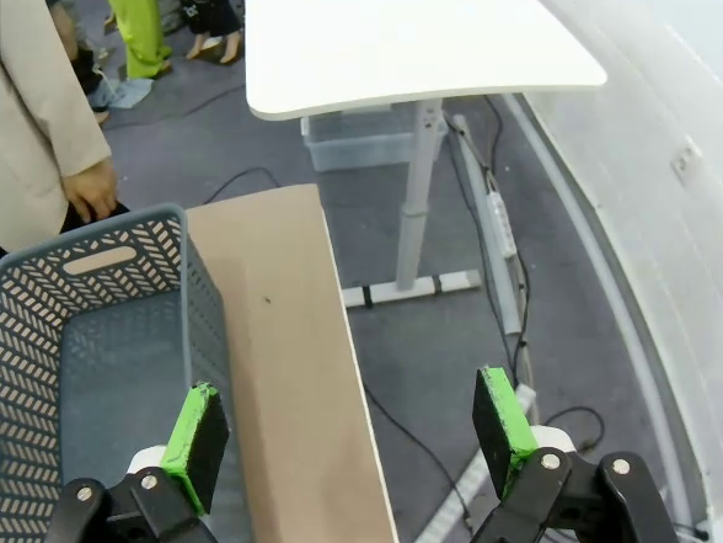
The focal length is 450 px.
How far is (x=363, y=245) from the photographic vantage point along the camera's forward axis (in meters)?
1.540

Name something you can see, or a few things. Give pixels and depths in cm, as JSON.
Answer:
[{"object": "white table", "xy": [395, 41], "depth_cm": 66.4}]

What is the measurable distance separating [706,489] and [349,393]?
1356mm

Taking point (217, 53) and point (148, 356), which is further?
point (217, 53)

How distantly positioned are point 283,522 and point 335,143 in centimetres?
142.9

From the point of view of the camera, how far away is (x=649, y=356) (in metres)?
1.263

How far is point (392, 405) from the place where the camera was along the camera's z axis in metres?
1.247

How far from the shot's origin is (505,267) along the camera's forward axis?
144.3 centimetres

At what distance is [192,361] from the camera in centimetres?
28.7

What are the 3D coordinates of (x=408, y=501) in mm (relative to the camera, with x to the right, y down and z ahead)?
(130, 624, 1108)

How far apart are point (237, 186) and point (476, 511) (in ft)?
4.504

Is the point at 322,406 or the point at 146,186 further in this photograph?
the point at 146,186

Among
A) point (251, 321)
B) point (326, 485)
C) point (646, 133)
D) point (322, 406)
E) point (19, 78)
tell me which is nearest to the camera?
point (326, 485)

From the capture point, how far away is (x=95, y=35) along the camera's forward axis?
2311mm

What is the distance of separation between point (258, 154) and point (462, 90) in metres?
1.266

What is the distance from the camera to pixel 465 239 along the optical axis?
1533 mm

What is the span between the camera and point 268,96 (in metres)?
0.600

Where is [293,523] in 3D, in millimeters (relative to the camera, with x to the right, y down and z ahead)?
(-59, 217, 343)
